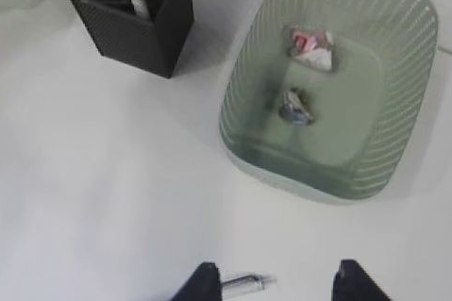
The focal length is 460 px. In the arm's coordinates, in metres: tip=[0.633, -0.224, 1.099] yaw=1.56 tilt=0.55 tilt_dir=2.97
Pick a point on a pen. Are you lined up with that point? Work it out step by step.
Pen: pixel (249, 284)
Where the gripper would land: (235, 243)
Gap right in the image ≈ 0.012 m
Gap up in the image ≈ -0.036 m
Image right, in the arm's axes = (cos(yaw), sin(yaw)) = (cos(1.56), sin(1.56)) = (0.011, 1.000)
Image up, in the arm's axes = (-sin(yaw), cos(yaw)) = (-1.000, 0.011)
Move = gap right * image right + gap up * image up = 0.012 * (0.011, 1.000) + (-0.036) * (-1.000, 0.011) = (0.036, 0.012) m
New position = tip + move = (0.633, -0.224) + (0.036, 0.012) = (0.669, -0.212) m
Distance to move = sqrt(0.036^2 + 0.012^2) = 0.038 m
Lined up (within 0.02 m)? 0.038 >= 0.02, so no
